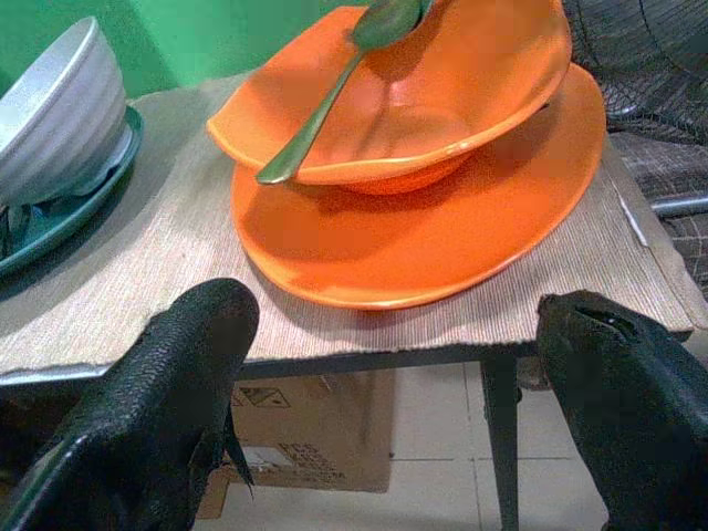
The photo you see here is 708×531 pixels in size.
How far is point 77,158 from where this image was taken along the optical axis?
0.272m

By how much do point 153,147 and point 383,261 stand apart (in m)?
0.246

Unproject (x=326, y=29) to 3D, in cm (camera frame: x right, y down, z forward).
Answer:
(-2.0, -15.3, 28.5)

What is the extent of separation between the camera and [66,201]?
31.4 cm

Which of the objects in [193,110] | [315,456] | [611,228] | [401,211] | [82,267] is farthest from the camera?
[315,456]

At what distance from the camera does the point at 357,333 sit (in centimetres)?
19.2

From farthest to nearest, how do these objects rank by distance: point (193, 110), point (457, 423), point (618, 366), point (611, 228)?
point (457, 423) → point (193, 110) → point (611, 228) → point (618, 366)

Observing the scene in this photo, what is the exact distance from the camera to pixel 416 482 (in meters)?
0.749

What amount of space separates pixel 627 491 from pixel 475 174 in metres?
0.185

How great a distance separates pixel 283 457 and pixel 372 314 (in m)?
0.572

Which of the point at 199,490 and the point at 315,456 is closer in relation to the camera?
the point at 199,490

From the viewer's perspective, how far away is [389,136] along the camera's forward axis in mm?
266

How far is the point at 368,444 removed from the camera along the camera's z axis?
66.2 centimetres

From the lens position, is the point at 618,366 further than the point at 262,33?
No

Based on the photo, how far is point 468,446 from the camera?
0.765 m

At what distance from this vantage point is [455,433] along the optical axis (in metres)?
0.782

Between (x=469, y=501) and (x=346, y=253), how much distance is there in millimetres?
655

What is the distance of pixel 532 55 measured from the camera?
21.5 centimetres

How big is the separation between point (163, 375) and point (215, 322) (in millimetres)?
17

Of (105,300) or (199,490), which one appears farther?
(105,300)

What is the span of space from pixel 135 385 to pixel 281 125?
216 mm

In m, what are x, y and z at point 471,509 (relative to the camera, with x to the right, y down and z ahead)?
(0.181, 0.387, 0.708)

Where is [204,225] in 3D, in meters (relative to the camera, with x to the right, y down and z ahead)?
(-0.092, -0.025, 0.267)
